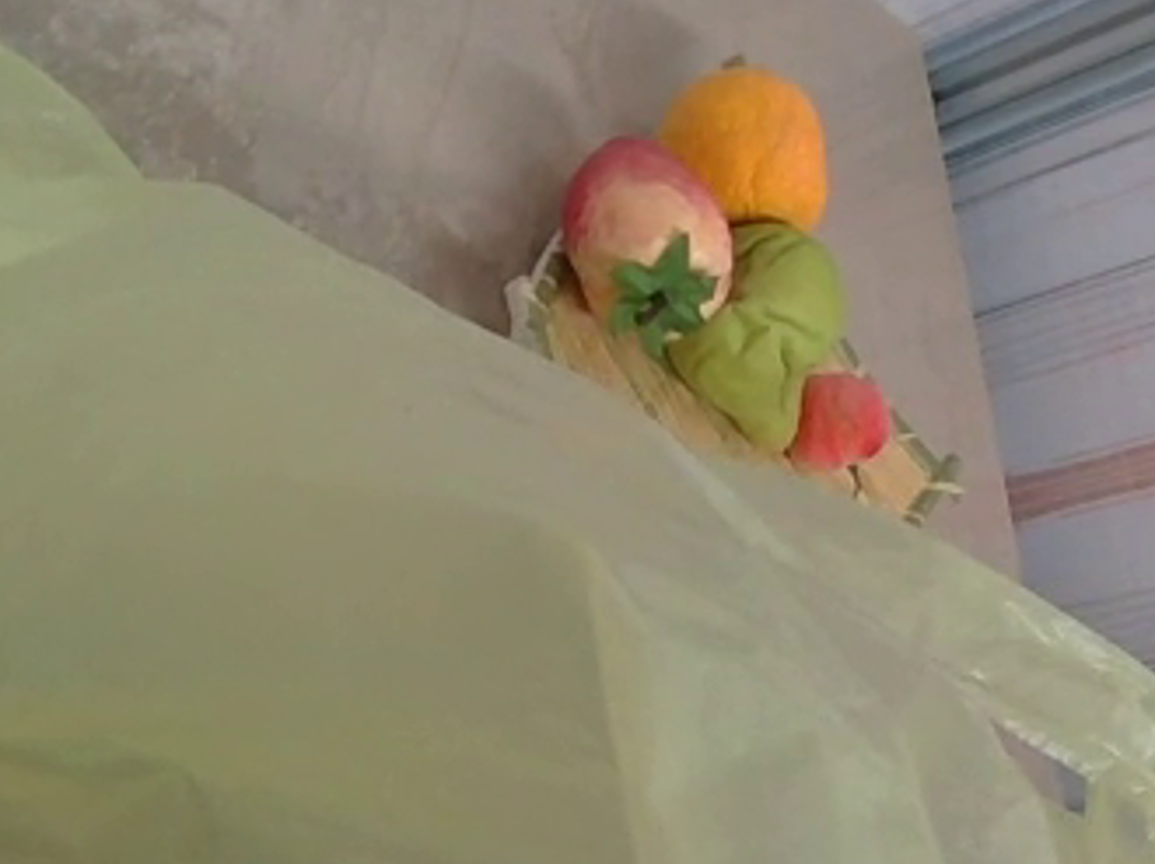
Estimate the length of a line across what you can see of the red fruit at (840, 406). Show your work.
Actual size: about 3.8 cm
Edges: (840, 372), (840, 466)
Size in pixels = 466 - 372 = 94 px
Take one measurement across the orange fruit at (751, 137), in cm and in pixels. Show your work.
Actual size: about 6.2 cm
Edges: (701, 81), (820, 214)
Size in pixels = sqrt((820 - 701)^2 + (214 - 81)^2) = 178 px
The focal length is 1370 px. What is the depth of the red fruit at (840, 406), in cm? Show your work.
Depth = focal length * actual size / size in pixels = 1370 * 3.8 / 94 = 55.4 cm
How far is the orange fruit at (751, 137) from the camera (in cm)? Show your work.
Depth = focal length * actual size / size in pixels = 1370 * 6.2 / 178 = 47.7 cm
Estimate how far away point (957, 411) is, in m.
0.740
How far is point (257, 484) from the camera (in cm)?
22.9
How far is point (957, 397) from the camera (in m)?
0.745
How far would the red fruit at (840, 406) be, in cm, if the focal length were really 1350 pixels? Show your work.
Depth = focal length * actual size / size in pixels = 1350 * 3.8 / 94 = 54.6 cm
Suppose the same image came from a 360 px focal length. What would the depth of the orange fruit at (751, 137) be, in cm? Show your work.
Depth = focal length * actual size / size in pixels = 360 * 6.2 / 178 = 12.5 cm
